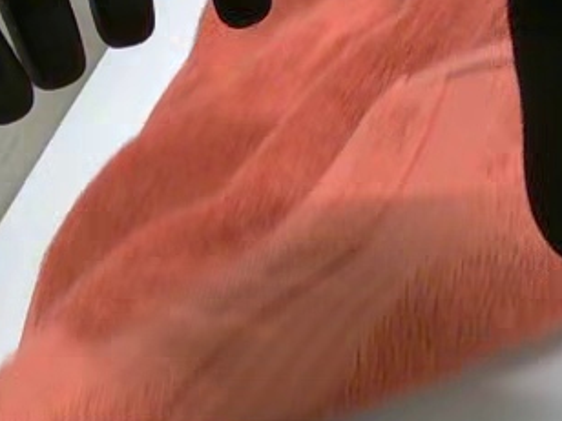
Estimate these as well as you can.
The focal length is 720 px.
Where along the depth axis is the spot at pixel <53, 106>, counting from the camera? Answer in a sentence.
Answer: It's roughly 24 inches from the lens.
what is distance of the spot at pixel <488, 113> to the camera
Tell me briefly.
Answer: About 9 inches from the camera.
Tell me how far into the scene the spot at pixel <561, 358> sits, measured from the camera. Tell me briefly.
Answer: Somewhere near 7 inches.
Estimate depth: the spot at pixel <546, 390>. Answer in a sentence.
Answer: The spot at pixel <546, 390> sits about 7 inches away.
